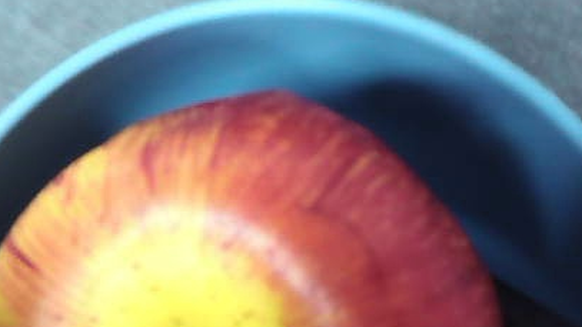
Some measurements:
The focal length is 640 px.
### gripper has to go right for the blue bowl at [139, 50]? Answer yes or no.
no

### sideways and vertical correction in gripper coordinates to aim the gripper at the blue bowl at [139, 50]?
20 mm left, 42 mm up

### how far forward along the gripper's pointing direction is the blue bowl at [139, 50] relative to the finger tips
5 mm

